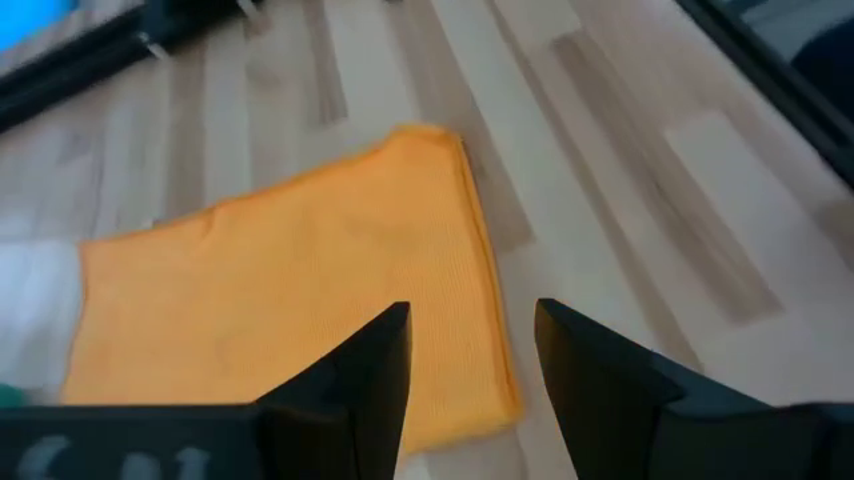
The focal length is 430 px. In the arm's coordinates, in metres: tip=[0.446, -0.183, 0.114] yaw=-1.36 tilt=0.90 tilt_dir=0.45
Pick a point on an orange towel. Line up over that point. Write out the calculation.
Orange towel: at (279, 307)
Where the gripper would land: (523, 396)
Gap right in the picture ≈ -0.143 m
Gap up in the picture ≈ 0.060 m
Picture right, in the arm's axes = (cos(yaw), sin(yaw)) = (cos(-1.36), sin(-1.36)) = (0.209, -0.978)
Picture up, in the arm's axes = (-sin(yaw), cos(yaw)) = (0.978, 0.209)
Move = gap right · picture right + gap up · picture up = -0.143 · (0.209, -0.978) + 0.060 · (0.978, 0.209) = (0.029, 0.152) m
New position = tip + move = (0.446, -0.183) + (0.029, 0.152) = (0.475, -0.031) m
Length of the move = √(0.029² + 0.152²) = 0.155 m
Already lined up (within 0.02 m)? 0.155 ≥ 0.02, so no
